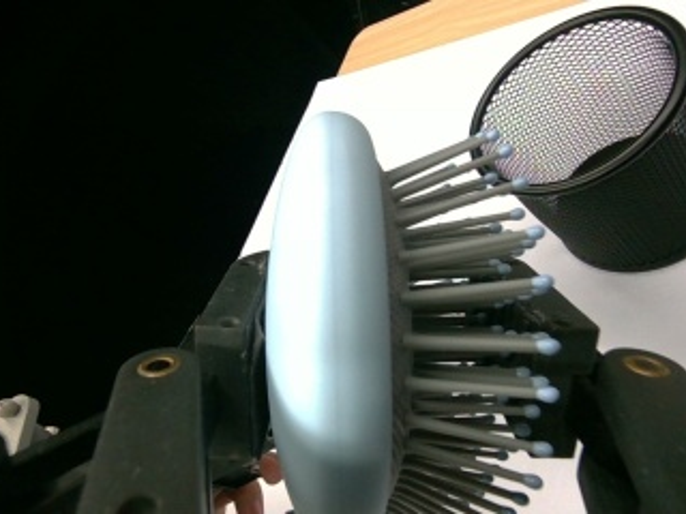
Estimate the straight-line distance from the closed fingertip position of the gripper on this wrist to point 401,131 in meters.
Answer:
0.345

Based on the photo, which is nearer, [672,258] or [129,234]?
[672,258]

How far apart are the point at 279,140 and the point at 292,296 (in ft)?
4.655

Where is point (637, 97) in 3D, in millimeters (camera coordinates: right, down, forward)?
(145, -79, 230)

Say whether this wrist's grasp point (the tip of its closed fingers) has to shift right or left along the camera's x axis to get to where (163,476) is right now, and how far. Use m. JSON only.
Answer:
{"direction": "left", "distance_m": 0.026}

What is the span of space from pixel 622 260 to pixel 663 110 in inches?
3.62

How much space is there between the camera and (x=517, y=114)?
23.7cm

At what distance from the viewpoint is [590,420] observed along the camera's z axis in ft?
0.232

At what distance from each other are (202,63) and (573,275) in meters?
1.198

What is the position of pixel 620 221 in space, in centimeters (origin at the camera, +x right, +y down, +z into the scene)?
(12.0, -1.5, 20.3)

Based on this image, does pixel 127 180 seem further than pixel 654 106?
Yes

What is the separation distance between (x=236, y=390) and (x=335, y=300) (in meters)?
0.024

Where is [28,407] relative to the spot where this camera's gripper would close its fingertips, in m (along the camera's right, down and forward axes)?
(-0.104, 0.040, 0.029)

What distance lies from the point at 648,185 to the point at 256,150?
1274 mm

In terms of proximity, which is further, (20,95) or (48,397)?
(48,397)

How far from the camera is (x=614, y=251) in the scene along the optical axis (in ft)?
0.753

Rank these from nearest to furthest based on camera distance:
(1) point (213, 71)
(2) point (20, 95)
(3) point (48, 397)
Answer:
(2) point (20, 95) → (3) point (48, 397) → (1) point (213, 71)

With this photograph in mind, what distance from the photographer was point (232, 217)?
1.334 meters

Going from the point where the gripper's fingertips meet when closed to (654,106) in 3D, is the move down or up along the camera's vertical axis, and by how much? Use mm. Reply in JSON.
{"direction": "up", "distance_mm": 82}

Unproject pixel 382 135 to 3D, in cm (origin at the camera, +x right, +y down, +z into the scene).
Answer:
(3.8, -11.7, 45.0)

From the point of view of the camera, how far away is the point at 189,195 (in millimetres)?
1238

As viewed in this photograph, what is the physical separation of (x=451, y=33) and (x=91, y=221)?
93.6cm

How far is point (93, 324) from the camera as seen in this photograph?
1.107 metres

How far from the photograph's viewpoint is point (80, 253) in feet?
3.506

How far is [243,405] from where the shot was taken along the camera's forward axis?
0.241 feet

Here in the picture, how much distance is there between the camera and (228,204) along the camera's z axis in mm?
1322

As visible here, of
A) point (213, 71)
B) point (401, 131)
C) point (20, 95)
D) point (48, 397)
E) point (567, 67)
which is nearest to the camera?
point (567, 67)
